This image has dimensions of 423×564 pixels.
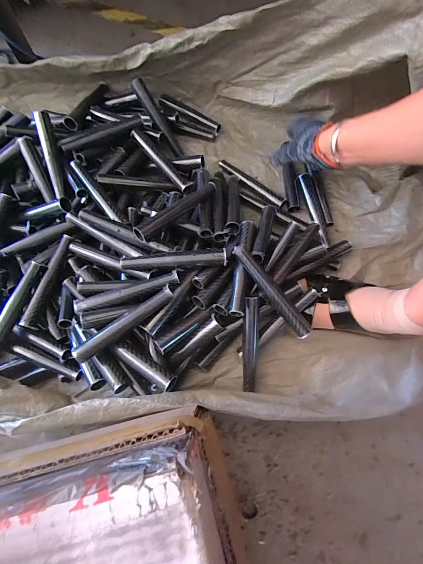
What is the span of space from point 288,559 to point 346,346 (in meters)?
0.297

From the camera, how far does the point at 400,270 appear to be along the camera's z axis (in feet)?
1.662

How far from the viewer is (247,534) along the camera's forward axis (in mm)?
396

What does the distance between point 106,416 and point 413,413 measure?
1.449 ft

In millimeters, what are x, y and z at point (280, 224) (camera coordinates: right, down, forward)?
(125, -104, 532)

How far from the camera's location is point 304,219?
543 millimetres

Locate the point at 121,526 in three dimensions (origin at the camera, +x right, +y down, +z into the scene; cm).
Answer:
(-4.8, 12.9, 15.5)

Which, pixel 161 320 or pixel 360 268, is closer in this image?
pixel 161 320

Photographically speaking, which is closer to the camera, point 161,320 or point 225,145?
point 161,320

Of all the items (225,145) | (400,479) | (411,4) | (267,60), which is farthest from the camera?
(225,145)

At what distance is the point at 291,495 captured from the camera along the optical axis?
1.350ft

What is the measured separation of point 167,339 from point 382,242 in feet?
1.293

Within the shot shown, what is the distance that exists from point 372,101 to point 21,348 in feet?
2.255

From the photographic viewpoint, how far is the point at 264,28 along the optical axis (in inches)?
17.07

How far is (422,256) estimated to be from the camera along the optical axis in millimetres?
507

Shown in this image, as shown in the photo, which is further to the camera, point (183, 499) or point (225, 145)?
point (225, 145)

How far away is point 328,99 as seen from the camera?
490 mm

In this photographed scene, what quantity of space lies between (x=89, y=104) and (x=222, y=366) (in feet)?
1.749

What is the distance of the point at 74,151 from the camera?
0.494m

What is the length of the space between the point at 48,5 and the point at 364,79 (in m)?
0.776

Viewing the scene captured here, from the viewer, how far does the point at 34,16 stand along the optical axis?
0.706m

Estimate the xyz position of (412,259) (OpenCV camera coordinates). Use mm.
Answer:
(347, -39, 509)

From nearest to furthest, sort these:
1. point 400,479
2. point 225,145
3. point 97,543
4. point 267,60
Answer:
point 97,543, point 400,479, point 267,60, point 225,145
